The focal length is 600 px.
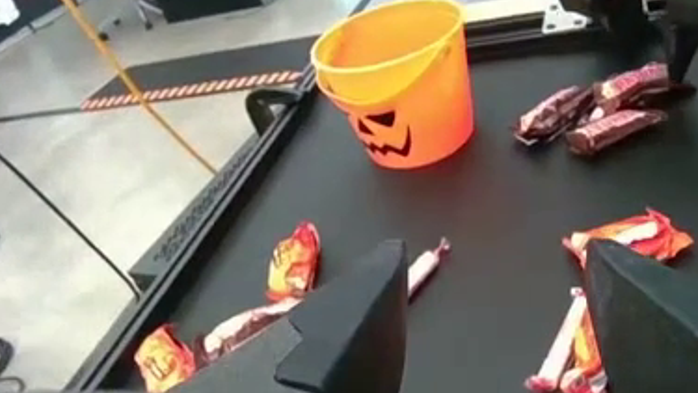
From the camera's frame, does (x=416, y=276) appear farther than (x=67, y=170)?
No

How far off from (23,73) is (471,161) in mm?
5000

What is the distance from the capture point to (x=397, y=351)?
94 millimetres

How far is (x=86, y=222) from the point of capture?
8.686 feet

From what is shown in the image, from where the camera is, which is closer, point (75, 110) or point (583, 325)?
point (583, 325)

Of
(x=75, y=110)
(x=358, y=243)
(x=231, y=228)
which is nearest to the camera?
(x=358, y=243)

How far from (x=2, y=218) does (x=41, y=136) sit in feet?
2.735

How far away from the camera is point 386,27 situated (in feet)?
1.993

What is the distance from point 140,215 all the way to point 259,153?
199.4 cm

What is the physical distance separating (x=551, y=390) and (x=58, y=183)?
10.109 ft

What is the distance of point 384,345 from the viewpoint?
0.278 feet

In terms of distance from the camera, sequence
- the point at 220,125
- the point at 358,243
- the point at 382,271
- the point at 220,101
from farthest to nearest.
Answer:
the point at 220,101 → the point at 220,125 → the point at 358,243 → the point at 382,271

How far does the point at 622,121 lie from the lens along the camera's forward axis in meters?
0.480

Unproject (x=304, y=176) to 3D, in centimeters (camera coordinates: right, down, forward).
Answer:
(-4.3, -2.1, 62.6)

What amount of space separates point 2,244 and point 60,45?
9.409 feet

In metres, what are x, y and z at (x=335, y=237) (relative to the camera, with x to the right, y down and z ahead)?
(-0.009, 0.035, 0.529)

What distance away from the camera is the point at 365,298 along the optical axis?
8.1 centimetres

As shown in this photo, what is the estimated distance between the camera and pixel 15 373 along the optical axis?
79.65 inches

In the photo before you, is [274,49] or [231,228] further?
[274,49]

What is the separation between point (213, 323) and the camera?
50.0 centimetres

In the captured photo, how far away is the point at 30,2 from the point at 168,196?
4.332 metres

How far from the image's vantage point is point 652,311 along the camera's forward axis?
75mm

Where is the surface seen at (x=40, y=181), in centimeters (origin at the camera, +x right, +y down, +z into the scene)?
(-146.4, -7.7, 314.6)
